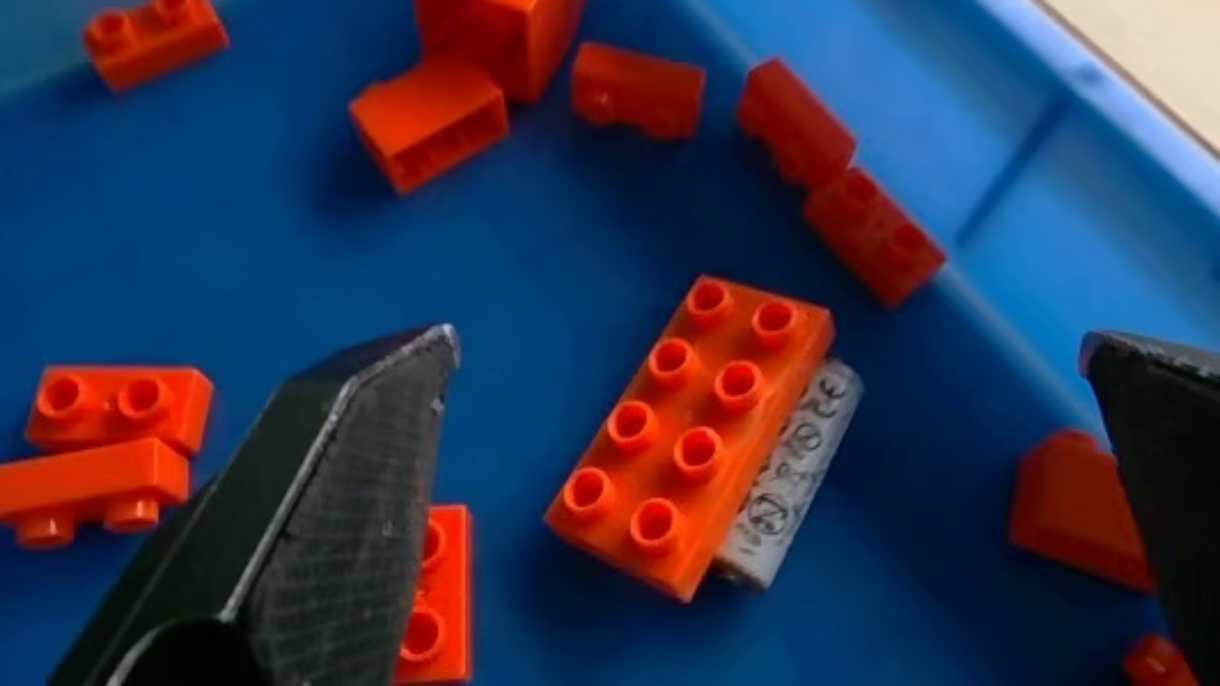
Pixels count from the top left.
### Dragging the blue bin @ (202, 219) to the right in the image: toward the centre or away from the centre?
toward the centre

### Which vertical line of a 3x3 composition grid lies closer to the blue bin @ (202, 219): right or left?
left

